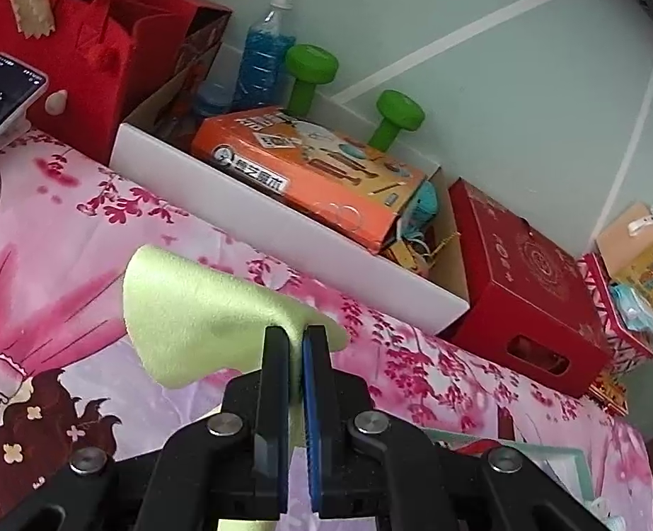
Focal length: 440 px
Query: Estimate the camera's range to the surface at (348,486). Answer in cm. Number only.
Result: 7
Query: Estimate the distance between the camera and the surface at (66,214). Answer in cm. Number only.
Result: 30
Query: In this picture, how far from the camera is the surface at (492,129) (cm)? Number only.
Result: 65
